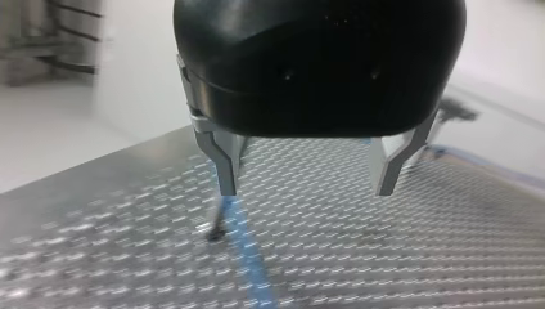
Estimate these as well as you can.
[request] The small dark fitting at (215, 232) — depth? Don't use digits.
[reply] twelve inches
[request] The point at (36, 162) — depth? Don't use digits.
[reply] fifty-three inches
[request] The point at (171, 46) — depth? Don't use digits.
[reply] fifty-six inches
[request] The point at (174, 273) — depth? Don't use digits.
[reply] eleven inches
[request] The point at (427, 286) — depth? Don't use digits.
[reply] fourteen inches
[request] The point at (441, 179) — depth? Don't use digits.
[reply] twenty-two inches
